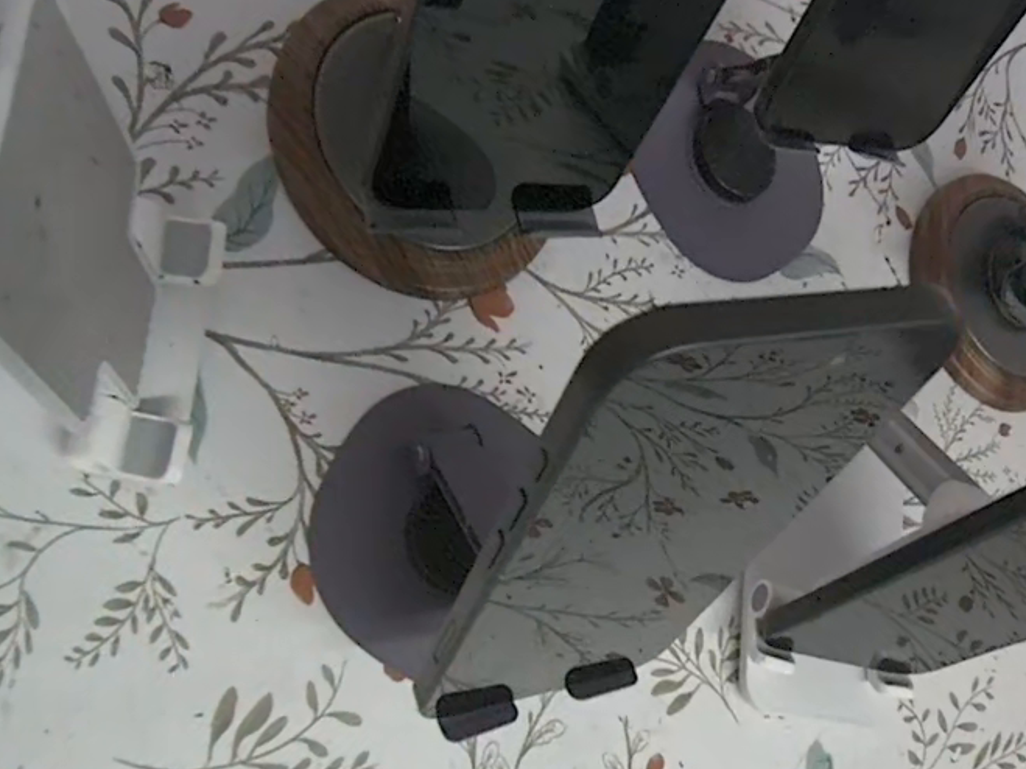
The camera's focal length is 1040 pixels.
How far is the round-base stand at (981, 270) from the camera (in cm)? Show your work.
Real size ~ 9.3 cm
Edge pixels: (954, 178), (1022, 410)
Size in the image = sqrt((1022 - 954)**2 + (410 - 178)**2) = 242 px
Depth = focal length * real size / size in the image = 1040 * 9.3 / 242 = 40.0 cm
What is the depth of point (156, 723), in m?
0.268
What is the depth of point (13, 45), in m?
0.181
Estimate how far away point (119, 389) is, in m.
0.254
